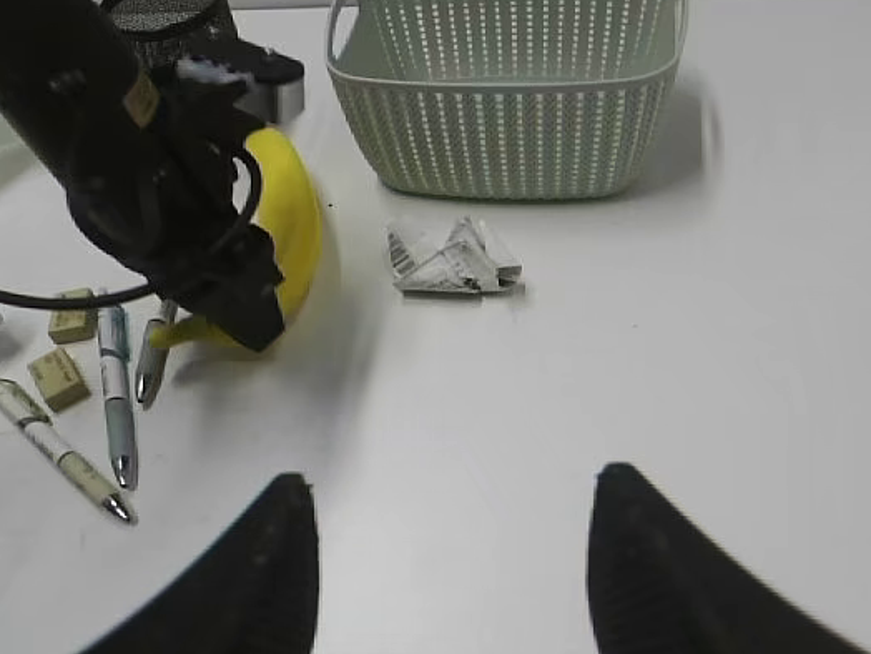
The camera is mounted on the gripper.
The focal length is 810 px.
[request] Which way should the wrist camera pan, left or right, to push the tan eraser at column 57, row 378 out of the image soonest?
[reply] right
[request] Moving the tan eraser the greatest distance sideways to touch a side border, which border, left or right, would it touch?
[reply] right
